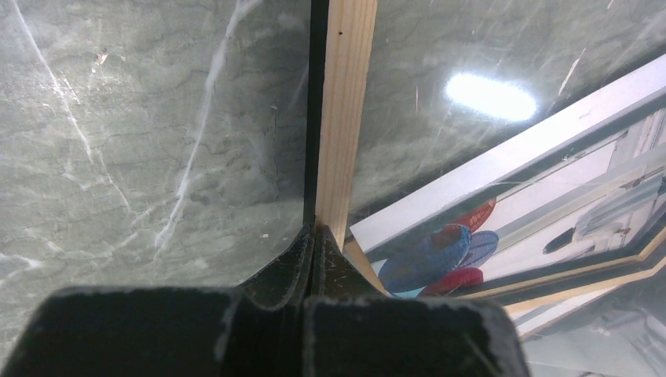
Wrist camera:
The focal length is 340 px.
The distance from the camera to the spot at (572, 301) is 36.8 cm.
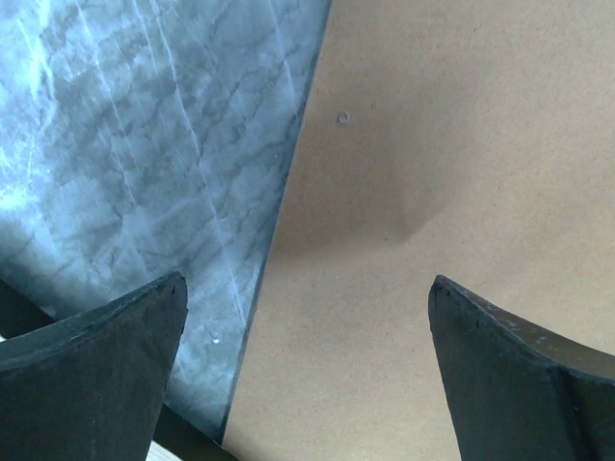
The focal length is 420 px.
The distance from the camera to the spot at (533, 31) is 14.9 cm.
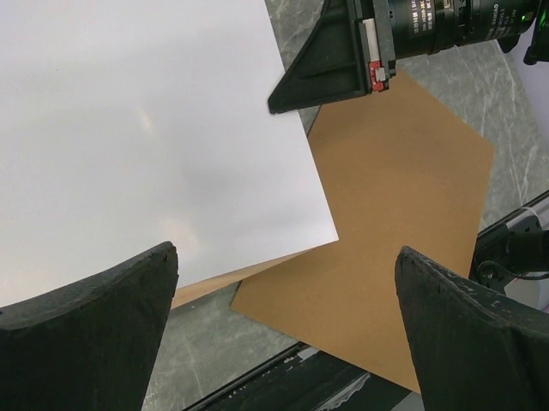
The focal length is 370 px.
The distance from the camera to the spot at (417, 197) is 49.9 cm.
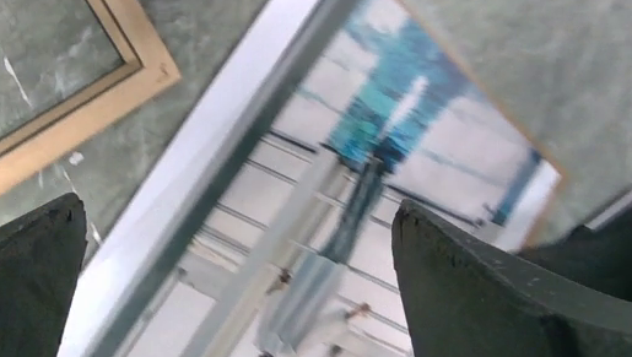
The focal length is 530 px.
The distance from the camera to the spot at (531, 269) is 10.1 cm.
